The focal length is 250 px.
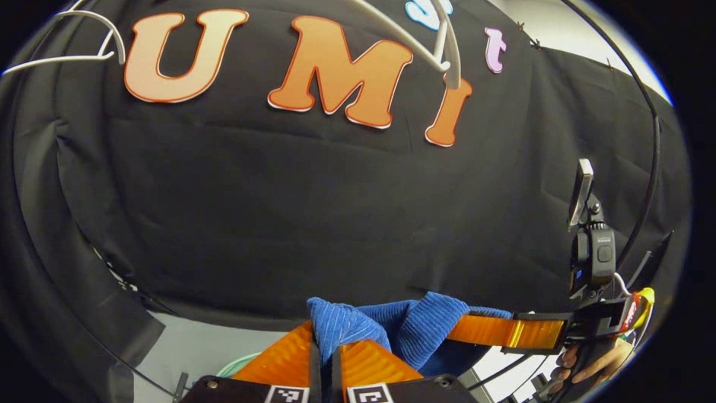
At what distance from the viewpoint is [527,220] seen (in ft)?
3.23

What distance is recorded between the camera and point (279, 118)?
54.3 cm

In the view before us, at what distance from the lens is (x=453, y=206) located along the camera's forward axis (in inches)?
31.56

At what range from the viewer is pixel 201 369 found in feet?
1.21

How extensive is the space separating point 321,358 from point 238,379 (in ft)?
0.14

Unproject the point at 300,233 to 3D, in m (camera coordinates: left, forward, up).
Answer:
(0.149, 0.615, -0.095)

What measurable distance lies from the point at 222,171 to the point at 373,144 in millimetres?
400

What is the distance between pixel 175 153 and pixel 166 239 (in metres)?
0.27

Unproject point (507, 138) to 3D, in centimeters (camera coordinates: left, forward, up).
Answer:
(-54.8, 73.8, 25.8)

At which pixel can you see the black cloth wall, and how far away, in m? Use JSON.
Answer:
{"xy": [298, 211], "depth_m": 0.601}

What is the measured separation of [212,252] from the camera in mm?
547

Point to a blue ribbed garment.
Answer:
[403,330]

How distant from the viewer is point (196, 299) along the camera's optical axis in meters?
0.56

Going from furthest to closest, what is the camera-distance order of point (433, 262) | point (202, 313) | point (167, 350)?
point (433, 262) → point (202, 313) → point (167, 350)

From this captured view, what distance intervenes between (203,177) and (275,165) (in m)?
0.19

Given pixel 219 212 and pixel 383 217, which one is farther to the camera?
pixel 383 217

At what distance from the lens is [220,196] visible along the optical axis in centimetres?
53.3

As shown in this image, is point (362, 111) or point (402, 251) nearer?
point (362, 111)

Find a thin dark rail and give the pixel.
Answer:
[655, 158]

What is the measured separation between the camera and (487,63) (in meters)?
0.59
